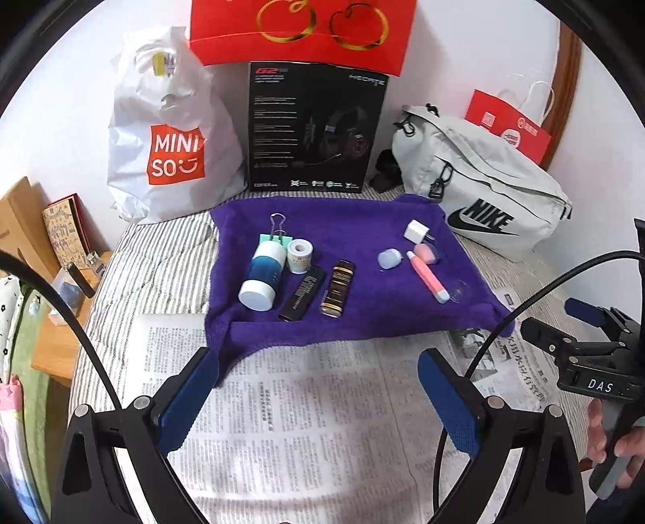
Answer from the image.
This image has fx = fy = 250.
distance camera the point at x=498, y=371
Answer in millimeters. 237
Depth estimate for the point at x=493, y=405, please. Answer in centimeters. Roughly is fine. 6
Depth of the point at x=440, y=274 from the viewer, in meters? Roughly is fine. 0.33
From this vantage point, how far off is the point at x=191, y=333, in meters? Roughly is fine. 0.23
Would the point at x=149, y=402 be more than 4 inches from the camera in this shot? nope
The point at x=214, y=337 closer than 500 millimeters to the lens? yep
